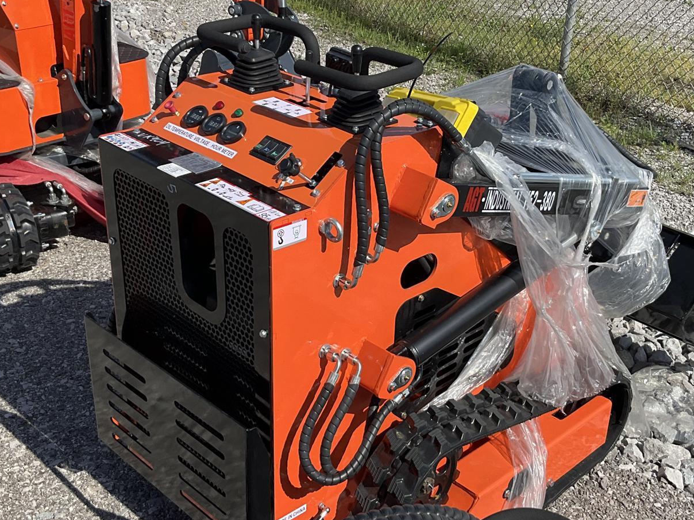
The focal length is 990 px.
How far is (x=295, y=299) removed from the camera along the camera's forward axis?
288 cm

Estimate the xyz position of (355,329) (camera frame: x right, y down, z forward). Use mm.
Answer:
(27, 216, 3094)

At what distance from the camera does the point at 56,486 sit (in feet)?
12.7

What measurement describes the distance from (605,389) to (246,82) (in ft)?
5.75

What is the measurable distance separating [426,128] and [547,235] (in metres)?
0.57

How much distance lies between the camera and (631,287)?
12.1 ft

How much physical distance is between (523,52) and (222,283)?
19.2 ft

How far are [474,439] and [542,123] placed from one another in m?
1.17

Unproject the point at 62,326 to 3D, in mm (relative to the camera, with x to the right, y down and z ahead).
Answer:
(-1369, 323, 4885)

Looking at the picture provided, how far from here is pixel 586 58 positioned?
8069mm

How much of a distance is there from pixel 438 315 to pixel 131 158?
3.70 ft

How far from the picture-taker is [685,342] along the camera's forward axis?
14.2ft

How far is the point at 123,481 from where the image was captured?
3.90 meters

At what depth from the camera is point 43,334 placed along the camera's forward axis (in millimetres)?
4832

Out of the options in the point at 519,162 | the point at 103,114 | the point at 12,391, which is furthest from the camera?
the point at 103,114

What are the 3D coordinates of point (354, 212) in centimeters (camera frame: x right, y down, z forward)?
(2, -14, 293)

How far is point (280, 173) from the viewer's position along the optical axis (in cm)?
298

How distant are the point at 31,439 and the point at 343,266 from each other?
6.12ft

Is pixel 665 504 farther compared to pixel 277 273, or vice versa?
pixel 665 504

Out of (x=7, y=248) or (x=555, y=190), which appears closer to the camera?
(x=555, y=190)

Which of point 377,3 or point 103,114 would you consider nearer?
point 103,114

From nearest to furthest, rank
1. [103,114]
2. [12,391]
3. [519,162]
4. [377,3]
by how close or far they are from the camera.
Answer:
[519,162] → [12,391] → [103,114] → [377,3]

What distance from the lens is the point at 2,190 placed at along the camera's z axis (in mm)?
5400
